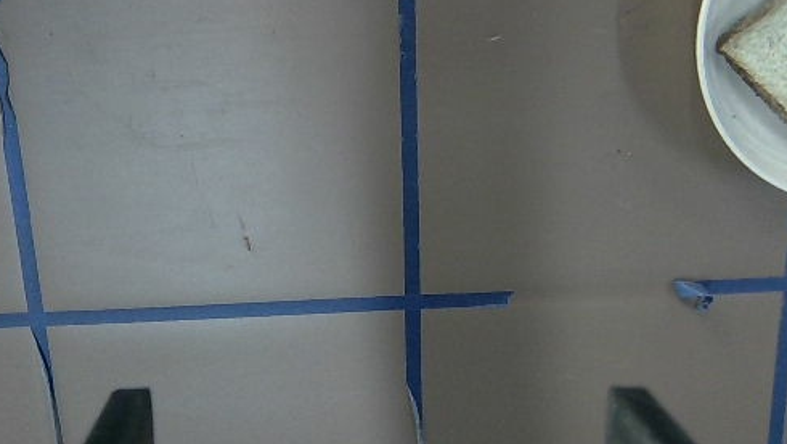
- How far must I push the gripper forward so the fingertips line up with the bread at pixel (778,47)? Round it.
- The bread at pixel (778,47): 11in.
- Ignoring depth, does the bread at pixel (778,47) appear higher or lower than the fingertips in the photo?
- The bread at pixel (778,47) is higher in the photo.
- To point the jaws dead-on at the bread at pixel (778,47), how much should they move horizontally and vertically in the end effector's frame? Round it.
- It's 10in to the right and 3in up.
